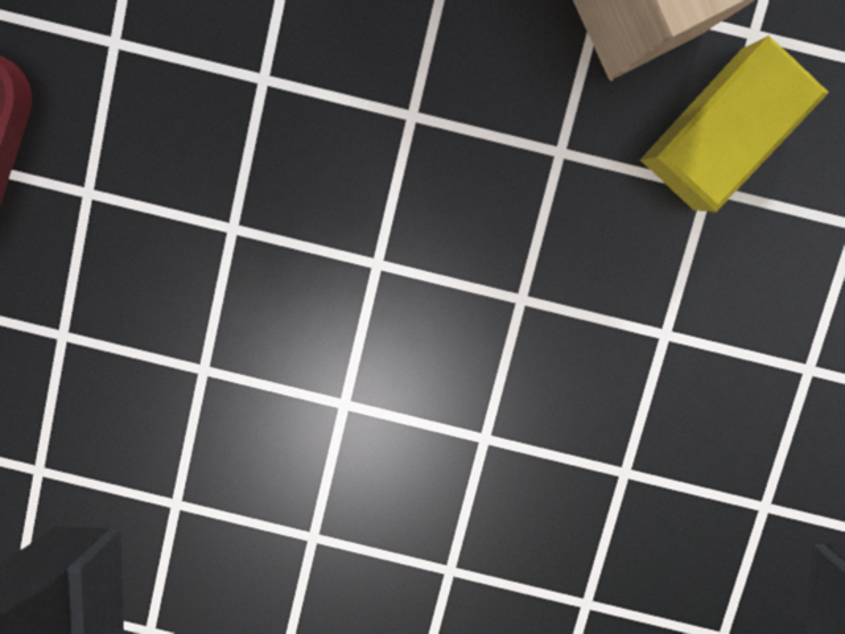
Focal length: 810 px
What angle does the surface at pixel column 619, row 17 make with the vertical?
0 degrees.

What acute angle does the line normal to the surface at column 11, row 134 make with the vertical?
89 degrees.

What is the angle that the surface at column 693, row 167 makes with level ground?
0 degrees.

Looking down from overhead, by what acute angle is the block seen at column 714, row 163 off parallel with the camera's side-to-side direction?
48 degrees.

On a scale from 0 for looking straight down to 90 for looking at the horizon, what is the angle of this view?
9 degrees.

